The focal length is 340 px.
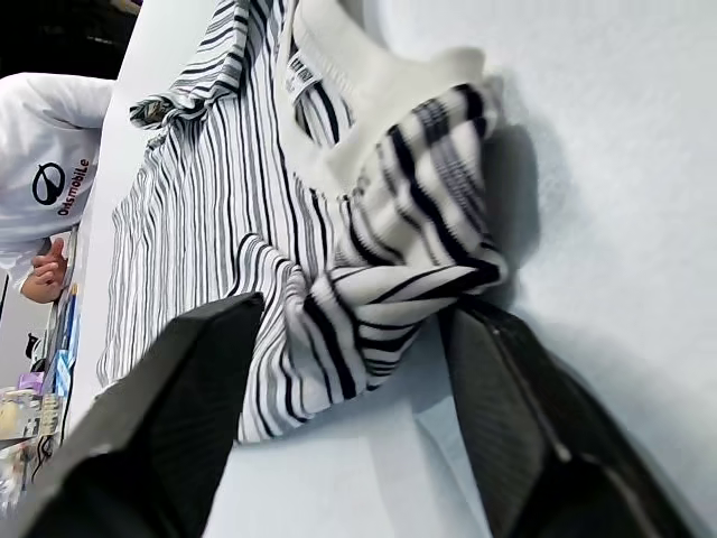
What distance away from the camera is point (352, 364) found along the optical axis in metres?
0.090

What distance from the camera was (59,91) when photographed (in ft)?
2.656

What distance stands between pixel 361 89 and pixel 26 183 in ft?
3.770

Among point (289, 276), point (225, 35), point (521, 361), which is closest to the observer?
point (521, 361)

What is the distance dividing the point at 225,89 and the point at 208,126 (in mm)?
40

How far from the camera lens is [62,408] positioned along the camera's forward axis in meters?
0.619

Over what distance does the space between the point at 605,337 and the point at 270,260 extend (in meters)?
0.126

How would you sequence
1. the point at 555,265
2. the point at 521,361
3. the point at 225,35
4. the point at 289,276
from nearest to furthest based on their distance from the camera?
the point at 521,361 < the point at 555,265 < the point at 289,276 < the point at 225,35

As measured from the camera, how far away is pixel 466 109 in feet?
0.252

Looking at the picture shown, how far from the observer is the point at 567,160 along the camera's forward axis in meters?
0.084

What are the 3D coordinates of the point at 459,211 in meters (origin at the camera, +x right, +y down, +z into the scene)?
(0.022, -0.017, 0.076)

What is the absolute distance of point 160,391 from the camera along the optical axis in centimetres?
5.6

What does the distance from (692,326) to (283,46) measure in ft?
0.551

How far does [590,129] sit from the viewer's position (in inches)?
3.20

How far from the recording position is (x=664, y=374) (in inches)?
2.75

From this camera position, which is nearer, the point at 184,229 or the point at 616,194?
the point at 616,194

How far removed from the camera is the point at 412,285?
0.077m

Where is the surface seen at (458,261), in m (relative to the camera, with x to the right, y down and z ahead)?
(0.023, -0.006, 0.078)

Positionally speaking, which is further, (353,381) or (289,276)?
(289,276)

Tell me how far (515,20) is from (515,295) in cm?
7.9

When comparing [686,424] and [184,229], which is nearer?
[686,424]

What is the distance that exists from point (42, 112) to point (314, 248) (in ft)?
3.620

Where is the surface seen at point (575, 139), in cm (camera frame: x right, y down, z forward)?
(5.3, -3.6, 8.3)
